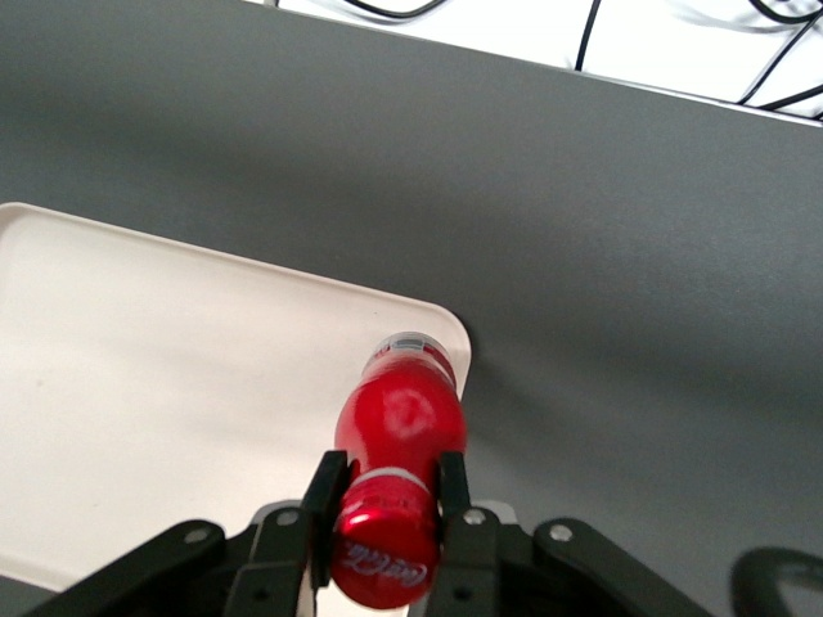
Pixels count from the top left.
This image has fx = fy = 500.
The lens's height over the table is 0.345 m.
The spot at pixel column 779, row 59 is 0.000 m above the table.
